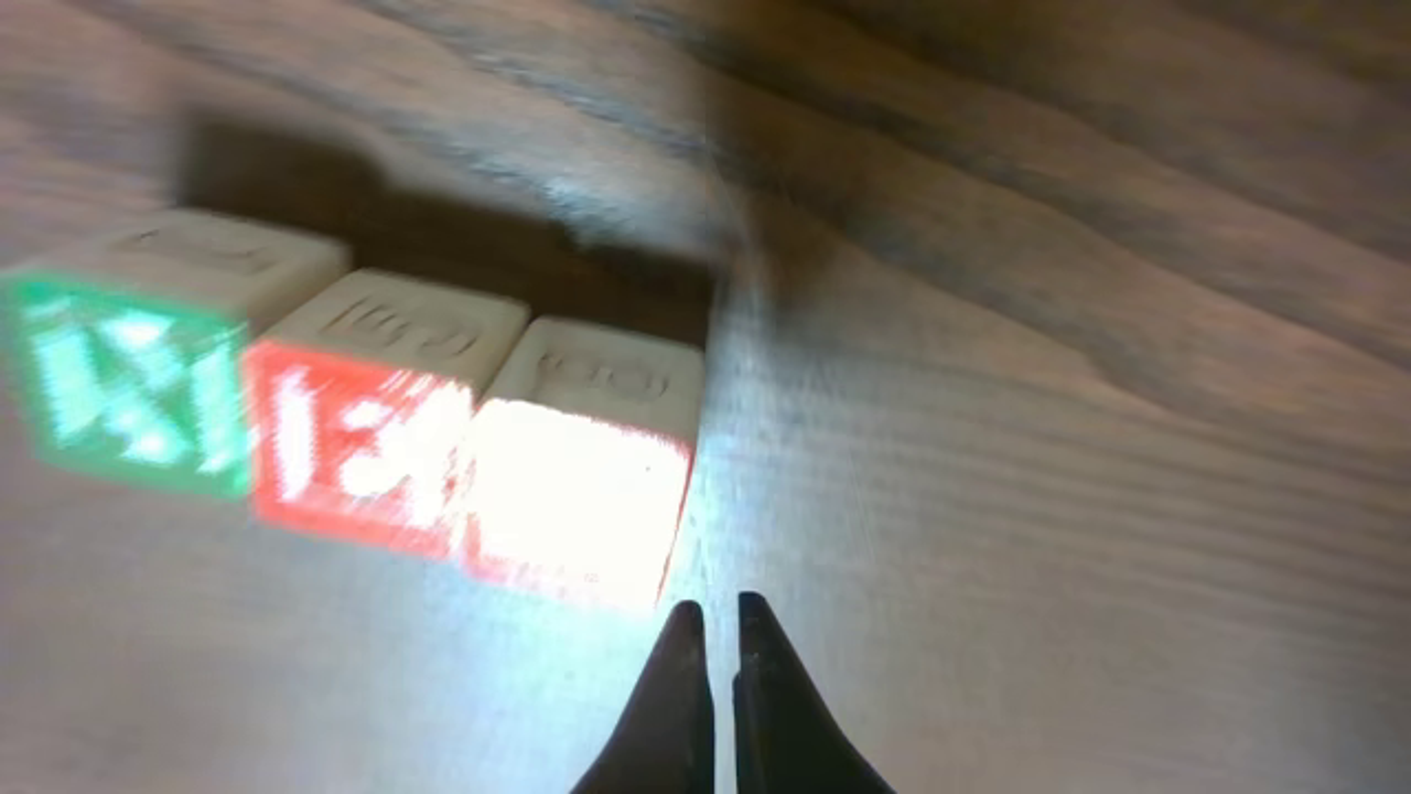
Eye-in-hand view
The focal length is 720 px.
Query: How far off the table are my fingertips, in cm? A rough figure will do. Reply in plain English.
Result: The tips are 4 cm up.
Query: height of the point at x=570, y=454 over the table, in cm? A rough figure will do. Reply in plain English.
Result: Its height is 3 cm.
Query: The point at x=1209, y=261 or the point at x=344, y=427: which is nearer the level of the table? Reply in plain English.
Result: The point at x=1209, y=261 is lower.
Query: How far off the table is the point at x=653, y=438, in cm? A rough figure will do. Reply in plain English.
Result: It's 3 cm up.
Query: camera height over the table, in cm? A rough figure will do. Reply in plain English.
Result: The camera is at 11 cm.
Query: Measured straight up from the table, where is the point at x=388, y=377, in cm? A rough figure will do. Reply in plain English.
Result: It's 3 cm up.
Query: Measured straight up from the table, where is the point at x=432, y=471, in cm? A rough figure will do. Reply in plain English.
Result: Its height is 3 cm.
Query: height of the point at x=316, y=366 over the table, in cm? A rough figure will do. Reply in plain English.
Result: It's 3 cm up.
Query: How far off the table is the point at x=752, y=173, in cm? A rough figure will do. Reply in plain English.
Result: It's 0 cm up.
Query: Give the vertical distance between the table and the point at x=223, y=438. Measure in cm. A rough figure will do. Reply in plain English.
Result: It's 3 cm up.
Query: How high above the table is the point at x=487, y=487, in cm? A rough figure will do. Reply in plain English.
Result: It's 3 cm up.
